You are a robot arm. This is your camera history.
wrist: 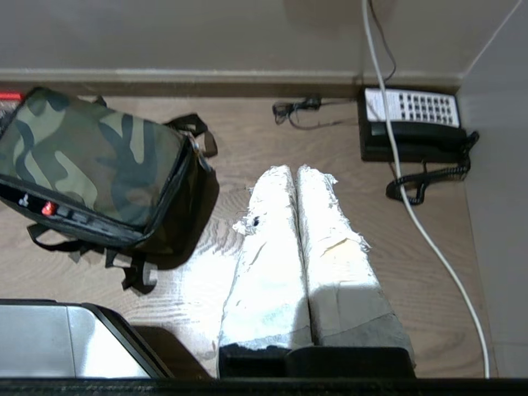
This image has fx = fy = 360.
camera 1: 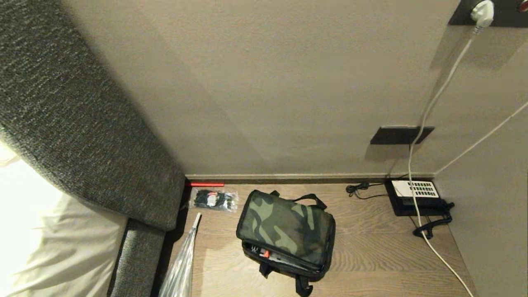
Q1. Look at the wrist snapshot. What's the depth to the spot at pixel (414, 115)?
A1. about 75.2 cm

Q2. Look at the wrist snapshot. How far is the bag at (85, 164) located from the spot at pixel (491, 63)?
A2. about 74.4 cm

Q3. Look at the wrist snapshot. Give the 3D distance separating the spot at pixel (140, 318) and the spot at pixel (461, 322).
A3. about 59.9 cm

